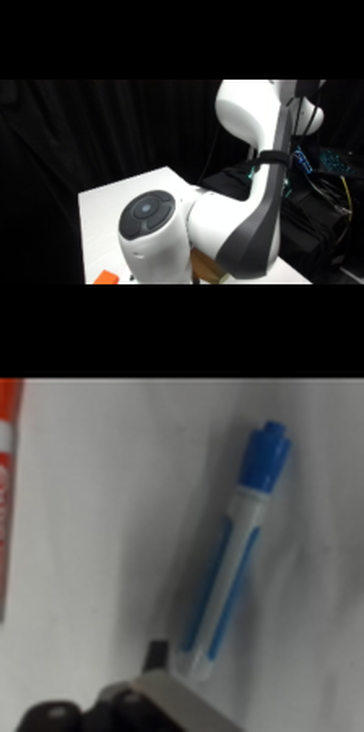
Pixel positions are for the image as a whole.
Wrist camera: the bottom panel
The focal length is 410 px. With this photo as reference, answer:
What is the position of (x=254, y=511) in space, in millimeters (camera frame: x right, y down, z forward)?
(31, -16, 178)

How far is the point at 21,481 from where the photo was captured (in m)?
0.185

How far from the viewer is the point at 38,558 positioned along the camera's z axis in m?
0.190

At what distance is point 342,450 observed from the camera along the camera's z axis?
0.191 m

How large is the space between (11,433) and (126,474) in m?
0.048

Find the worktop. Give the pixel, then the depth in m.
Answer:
(106,518), 0.189 m

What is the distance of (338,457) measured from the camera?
19.1 centimetres

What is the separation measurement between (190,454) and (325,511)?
0.069m

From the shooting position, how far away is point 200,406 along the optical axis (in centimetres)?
18.4

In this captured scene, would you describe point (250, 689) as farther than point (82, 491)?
Yes

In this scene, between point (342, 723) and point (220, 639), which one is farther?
point (342, 723)

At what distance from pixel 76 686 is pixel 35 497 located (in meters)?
0.093

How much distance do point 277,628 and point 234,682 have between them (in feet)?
0.120

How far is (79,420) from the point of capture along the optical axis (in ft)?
0.596

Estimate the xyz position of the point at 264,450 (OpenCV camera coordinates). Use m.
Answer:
(0.035, -0.041, 0.174)

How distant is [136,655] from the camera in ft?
0.656

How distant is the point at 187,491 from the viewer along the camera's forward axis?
0.190 m
